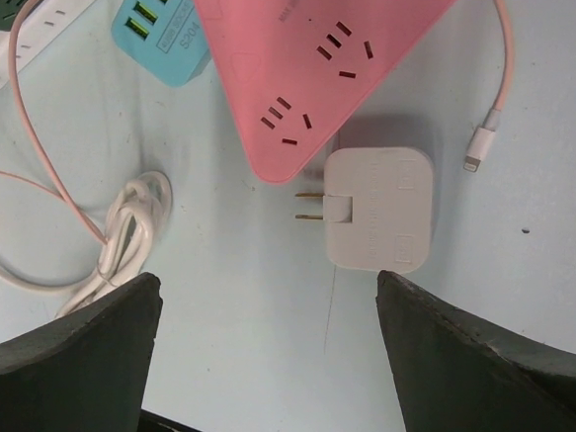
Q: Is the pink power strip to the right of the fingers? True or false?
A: true
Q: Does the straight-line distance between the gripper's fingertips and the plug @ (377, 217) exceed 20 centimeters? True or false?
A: false
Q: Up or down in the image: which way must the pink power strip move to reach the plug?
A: down
